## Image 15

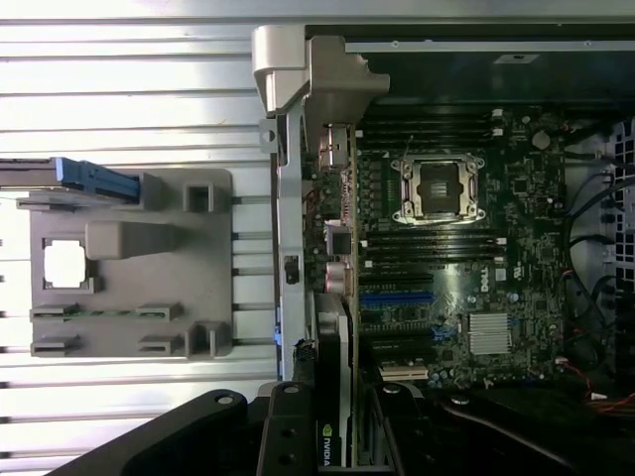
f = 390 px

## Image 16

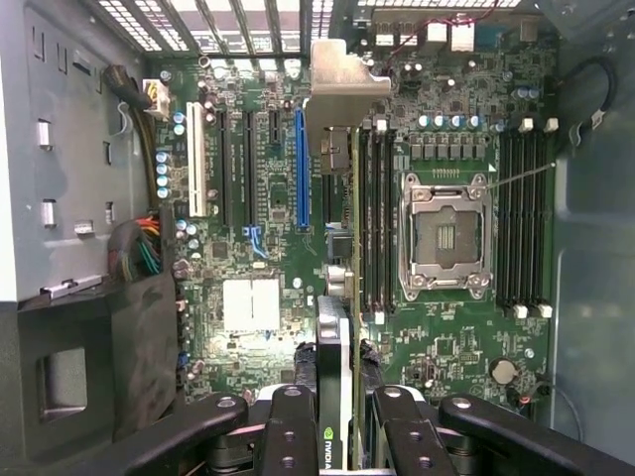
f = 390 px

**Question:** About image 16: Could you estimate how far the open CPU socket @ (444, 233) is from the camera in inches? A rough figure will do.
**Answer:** 12in.

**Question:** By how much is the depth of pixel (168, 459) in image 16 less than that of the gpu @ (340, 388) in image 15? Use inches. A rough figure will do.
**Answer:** 2in.

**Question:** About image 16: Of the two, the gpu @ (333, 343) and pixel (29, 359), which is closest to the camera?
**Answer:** The gpu @ (333, 343).

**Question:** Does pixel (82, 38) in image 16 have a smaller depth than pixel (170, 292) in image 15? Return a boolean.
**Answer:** True

